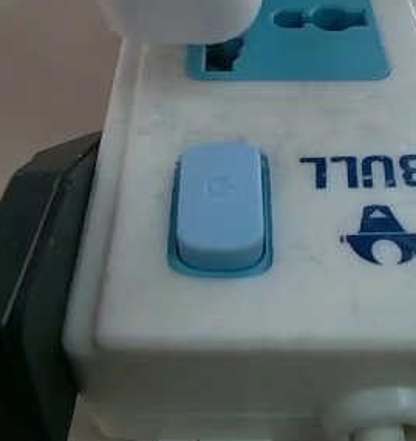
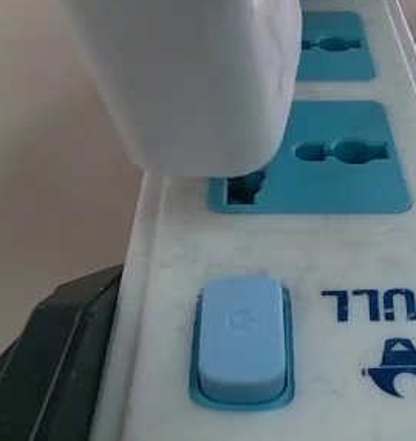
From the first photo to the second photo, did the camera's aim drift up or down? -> up
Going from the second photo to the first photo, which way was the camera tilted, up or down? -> down
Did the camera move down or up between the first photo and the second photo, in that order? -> up
